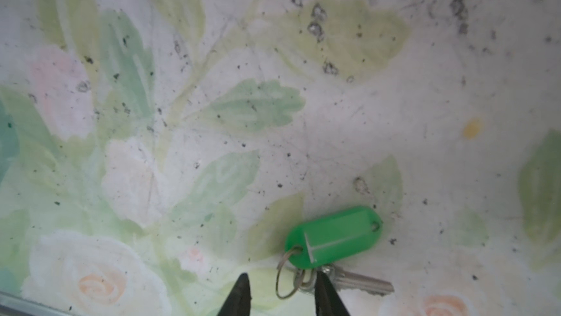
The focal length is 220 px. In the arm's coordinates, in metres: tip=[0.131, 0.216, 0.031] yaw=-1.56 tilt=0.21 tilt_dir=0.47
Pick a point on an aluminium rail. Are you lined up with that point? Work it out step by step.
Aluminium rail: pixel (29, 311)
Spot straight below the gripper: (283, 253)
Error right in the picture ≈ -0.164 m
Error up in the picture ≈ -0.052 m
Picture right, in the arm's axes = (cos(yaw), sin(yaw)) = (cos(-1.56), sin(-1.56)) = (0.011, -1.000)
Picture up, in the arm's axes = (-sin(yaw), cos(yaw)) = (1.000, 0.011)
Move = error right × picture right + error up × picture up = -0.164 × (0.011, -1.000) + (-0.052) × (1.000, 0.011) = (-0.054, 0.163) m
Goal = tip + move = (0.131, 0.216) + (-0.054, 0.163) = (0.077, 0.379) m
Distance to move = √((-0.054)² + 0.163²) = 0.172 m
Lined up (within 0.02 m)? 0.172 ≥ 0.02, so no
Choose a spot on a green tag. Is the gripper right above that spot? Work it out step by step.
Green tag: pixel (334, 234)
Spot straight below the gripper: (283, 253)
Error right in the picture ≈ 0.025 m
Error up in the picture ≈ 0.014 m
Picture right, in the arm's axes = (cos(yaw), sin(yaw)) = (cos(-1.56), sin(-1.56)) = (0.011, -1.000)
Picture up, in the arm's axes = (-sin(yaw), cos(yaw)) = (1.000, 0.011)
Move = error right × picture right + error up × picture up = 0.025 × (0.011, -1.000) + 0.014 × (1.000, 0.011) = (0.014, -0.025) m
Goal = tip + move = (0.131, 0.216) + (0.014, -0.025) = (0.145, 0.191) m
Distance to move = √(0.014² + (-0.025)²) = 0.029 m
Lined up (within 0.02 m)? 0.029 ≥ 0.02, so no
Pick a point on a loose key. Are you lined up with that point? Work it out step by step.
Loose key: pixel (365, 282)
Spot straight below the gripper: (283, 253)
Error right in the picture ≈ 0.045 m
Error up in the picture ≈ -0.016 m
Picture right, in the arm's axes = (cos(yaw), sin(yaw)) = (cos(-1.56), sin(-1.56)) = (0.011, -1.000)
Picture up, in the arm's axes = (-sin(yaw), cos(yaw)) = (1.000, 0.011)
Move = error right × picture right + error up × picture up = 0.045 × (0.011, -1.000) + (-0.016) × (1.000, 0.011) = (-0.016, -0.045) m
Goal = tip + move = (0.131, 0.216) + (-0.016, -0.045) = (0.115, 0.171) m
Distance to move = √((-0.016)² + (-0.045)²) = 0.048 m
Lined up (within 0.02 m)? 0.048 ≥ 0.02, so no
